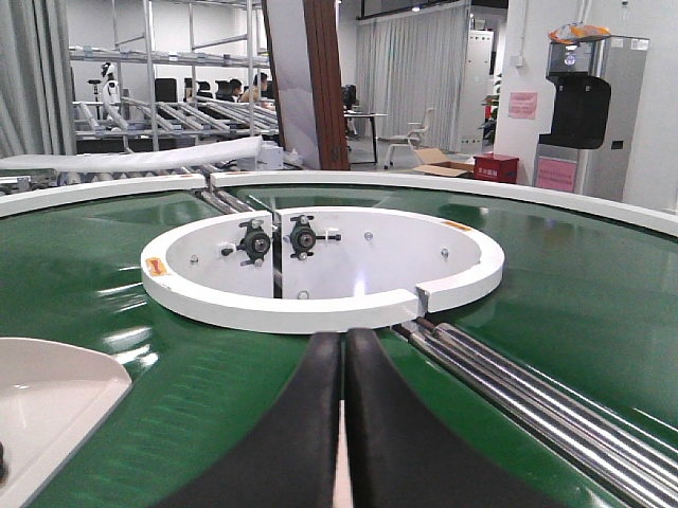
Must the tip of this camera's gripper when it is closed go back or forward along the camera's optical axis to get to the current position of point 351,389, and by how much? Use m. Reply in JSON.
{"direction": "back", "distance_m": 0.021}

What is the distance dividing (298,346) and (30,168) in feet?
5.52

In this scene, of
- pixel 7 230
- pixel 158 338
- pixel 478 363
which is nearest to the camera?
pixel 478 363

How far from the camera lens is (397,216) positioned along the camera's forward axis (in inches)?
47.05

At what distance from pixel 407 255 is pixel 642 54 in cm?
292.1

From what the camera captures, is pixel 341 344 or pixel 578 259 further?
pixel 578 259

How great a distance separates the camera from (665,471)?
45.9 centimetres

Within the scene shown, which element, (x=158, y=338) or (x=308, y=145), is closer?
(x=158, y=338)

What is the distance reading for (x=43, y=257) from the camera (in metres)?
0.96

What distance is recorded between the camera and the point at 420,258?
3.780 ft

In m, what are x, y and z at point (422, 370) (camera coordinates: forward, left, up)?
(0.617, -0.097, -0.160)

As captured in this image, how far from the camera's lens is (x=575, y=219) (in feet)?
4.40

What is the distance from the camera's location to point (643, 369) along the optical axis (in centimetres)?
63.0

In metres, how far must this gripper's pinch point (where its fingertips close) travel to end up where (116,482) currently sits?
0.41

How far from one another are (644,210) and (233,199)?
1069 millimetres

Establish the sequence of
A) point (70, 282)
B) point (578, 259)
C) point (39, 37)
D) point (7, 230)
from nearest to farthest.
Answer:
point (70, 282), point (578, 259), point (7, 230), point (39, 37)

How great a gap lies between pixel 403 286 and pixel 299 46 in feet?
4.38

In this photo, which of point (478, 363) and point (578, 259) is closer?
point (478, 363)

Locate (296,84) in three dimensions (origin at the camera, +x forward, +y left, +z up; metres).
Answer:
(2.250, 0.186, 0.653)

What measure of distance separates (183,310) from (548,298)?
55.8 cm

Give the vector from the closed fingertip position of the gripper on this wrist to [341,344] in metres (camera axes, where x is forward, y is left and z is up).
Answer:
(-0.014, 0.000, 0.008)

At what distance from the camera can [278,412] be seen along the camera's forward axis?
0.08 metres

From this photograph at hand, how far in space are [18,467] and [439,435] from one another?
1.629 ft

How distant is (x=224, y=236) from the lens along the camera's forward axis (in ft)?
3.59

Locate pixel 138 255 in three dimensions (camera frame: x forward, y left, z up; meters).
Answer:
(0.987, 0.378, -0.037)

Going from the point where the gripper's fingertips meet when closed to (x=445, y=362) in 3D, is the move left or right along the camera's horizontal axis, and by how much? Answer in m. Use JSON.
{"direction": "right", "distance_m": 0.128}

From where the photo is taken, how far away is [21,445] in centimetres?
47.2
